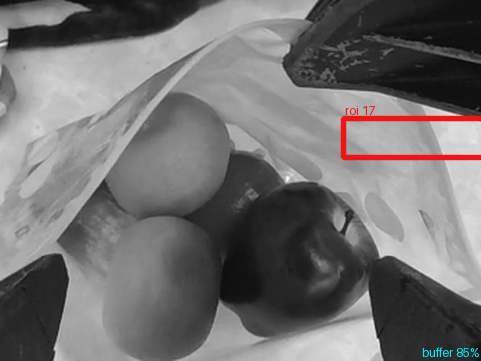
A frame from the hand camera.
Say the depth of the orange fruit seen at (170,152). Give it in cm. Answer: 27.7
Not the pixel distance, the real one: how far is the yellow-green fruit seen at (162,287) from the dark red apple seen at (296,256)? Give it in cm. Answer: 6.6
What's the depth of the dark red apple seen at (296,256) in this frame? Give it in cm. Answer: 25.5
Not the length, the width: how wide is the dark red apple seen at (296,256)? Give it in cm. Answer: 8.1
